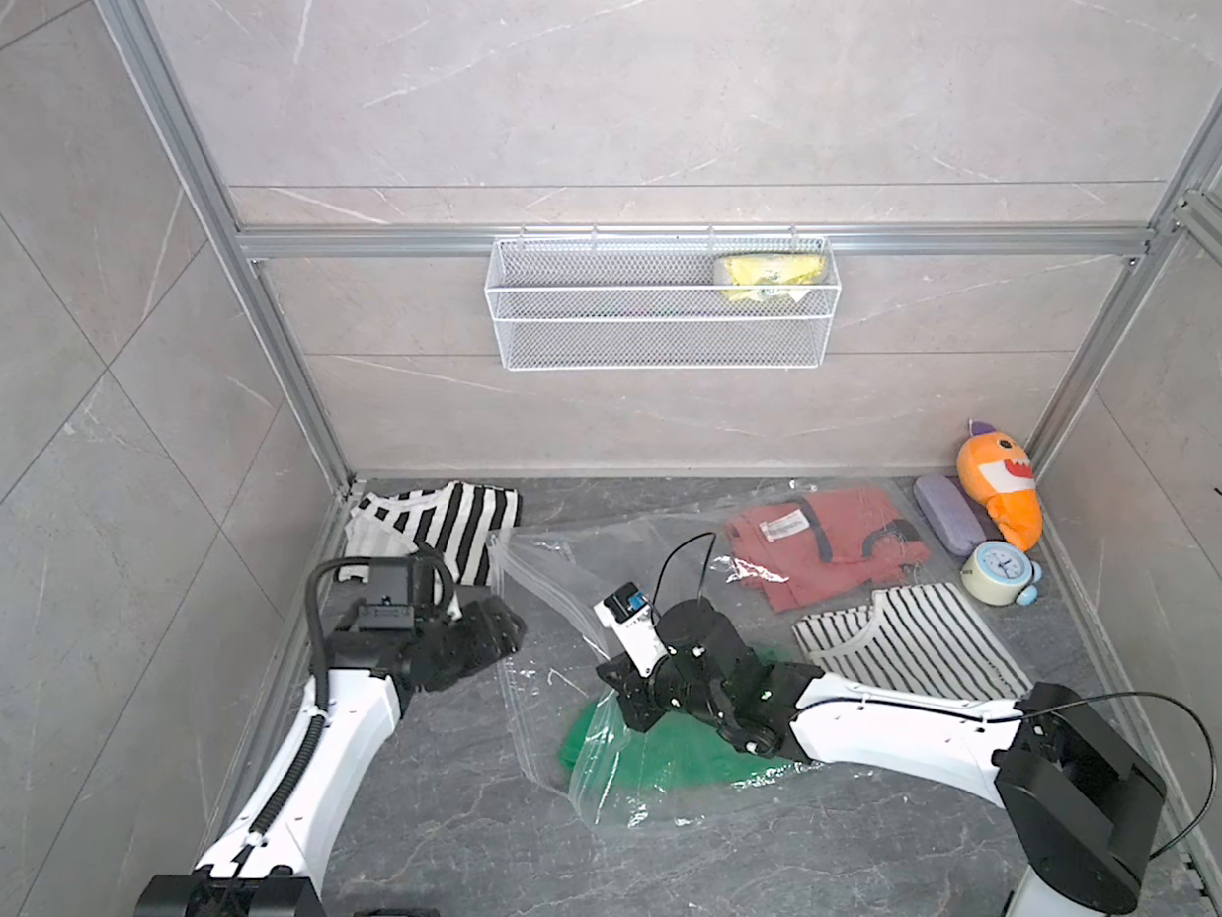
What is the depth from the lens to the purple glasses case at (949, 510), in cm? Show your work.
Edge pixels: (919, 474), (979, 546)
Actual span: about 15.4 cm
Apparent span = sqrt((979 - 919)^2 + (546 - 474)^2) = 94 px
Focal length: about 720 px
Distance = focal length * actual span / apparent span = 720 * 15.4 / 94 = 118.0 cm
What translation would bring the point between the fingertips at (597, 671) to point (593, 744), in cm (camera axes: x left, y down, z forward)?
0.4, 8.4, -0.3
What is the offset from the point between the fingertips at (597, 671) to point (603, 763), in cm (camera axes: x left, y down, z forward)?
-0.8, 10.1, -1.7
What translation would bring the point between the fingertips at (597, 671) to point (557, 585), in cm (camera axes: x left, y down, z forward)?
5.3, -9.6, 5.5
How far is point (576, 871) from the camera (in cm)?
83.1
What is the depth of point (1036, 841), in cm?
47.3
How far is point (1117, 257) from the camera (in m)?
0.97
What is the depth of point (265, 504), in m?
1.03
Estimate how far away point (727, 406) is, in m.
1.17
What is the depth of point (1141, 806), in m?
0.48
